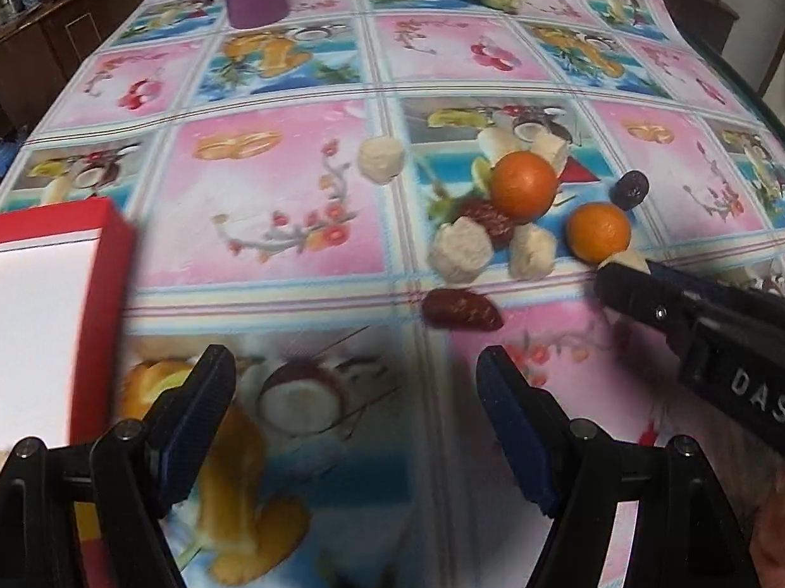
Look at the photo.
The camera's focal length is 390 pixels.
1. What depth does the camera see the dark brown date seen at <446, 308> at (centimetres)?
I'd say 14.0 centimetres.
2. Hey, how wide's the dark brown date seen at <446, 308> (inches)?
That'd be about 0.6 inches.
